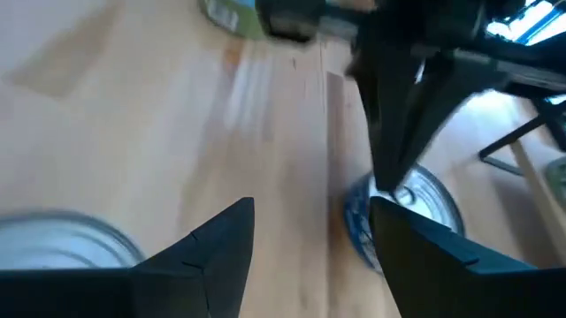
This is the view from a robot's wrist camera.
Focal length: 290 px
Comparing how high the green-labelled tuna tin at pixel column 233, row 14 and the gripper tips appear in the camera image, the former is higher.
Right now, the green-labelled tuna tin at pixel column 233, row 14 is 21.2 centimetres from the gripper tips.
